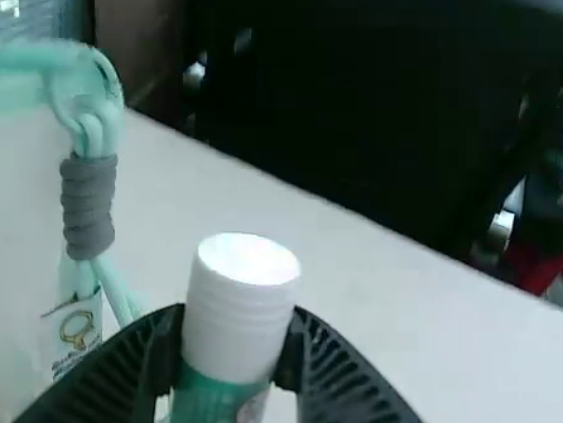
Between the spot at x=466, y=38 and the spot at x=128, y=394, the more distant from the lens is the spot at x=466, y=38.
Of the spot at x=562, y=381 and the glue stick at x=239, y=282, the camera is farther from the spot at x=562, y=381.
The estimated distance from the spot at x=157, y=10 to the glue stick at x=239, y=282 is 126.1 cm.
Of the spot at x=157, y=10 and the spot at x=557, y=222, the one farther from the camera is the spot at x=157, y=10.
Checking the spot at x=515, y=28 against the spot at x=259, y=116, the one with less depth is the spot at x=515, y=28.
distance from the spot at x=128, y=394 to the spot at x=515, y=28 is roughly 55.3 cm
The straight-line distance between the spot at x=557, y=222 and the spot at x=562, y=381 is 63.7 cm.
